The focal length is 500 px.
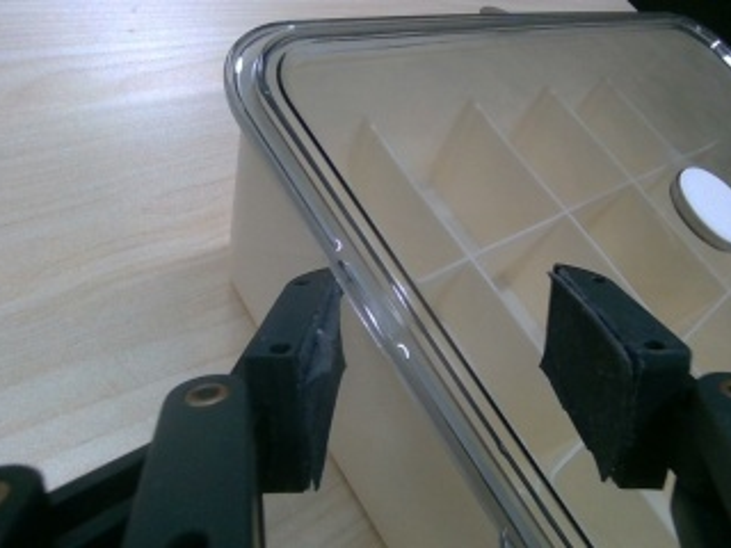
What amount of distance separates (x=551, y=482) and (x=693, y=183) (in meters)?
0.136

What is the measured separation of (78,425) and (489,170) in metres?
0.171

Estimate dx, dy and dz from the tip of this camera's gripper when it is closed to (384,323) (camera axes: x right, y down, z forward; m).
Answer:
(-0.014, 0.003, -0.013)

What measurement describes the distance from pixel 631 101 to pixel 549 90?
0.064 metres

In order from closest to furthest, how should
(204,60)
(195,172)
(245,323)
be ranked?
(245,323) → (195,172) → (204,60)

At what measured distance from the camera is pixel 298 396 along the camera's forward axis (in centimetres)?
6.9

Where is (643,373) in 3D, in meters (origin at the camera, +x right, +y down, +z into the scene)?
(0.038, 0.014, 0.065)

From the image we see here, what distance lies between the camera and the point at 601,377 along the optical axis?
0.247ft

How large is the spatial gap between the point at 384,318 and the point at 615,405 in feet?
0.146

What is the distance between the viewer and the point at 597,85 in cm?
26.0

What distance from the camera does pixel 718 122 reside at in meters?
0.257

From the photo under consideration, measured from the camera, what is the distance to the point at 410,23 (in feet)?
0.526

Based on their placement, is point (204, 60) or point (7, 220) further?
point (204, 60)

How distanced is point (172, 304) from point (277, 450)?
0.362 ft

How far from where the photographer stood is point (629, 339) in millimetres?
69

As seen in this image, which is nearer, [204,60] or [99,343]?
[99,343]

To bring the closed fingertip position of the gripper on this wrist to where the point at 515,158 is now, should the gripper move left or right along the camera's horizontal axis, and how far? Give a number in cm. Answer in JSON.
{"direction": "right", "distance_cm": 4.3}

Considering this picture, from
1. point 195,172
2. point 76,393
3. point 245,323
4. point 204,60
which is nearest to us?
point 76,393

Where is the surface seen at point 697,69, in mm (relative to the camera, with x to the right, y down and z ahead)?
(186, -114, 263)

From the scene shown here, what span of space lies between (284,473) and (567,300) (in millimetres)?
56

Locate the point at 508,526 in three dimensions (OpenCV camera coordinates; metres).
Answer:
(0.026, 0.045, 0.087)

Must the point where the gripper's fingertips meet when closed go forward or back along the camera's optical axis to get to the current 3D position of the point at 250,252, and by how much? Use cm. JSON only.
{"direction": "forward", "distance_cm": 4.2}

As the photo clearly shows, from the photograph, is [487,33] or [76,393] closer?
[76,393]

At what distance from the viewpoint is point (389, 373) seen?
0.097 m

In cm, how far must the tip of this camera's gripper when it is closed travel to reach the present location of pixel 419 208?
6.3

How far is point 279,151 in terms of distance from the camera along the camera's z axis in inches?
4.36

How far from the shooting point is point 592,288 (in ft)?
0.279
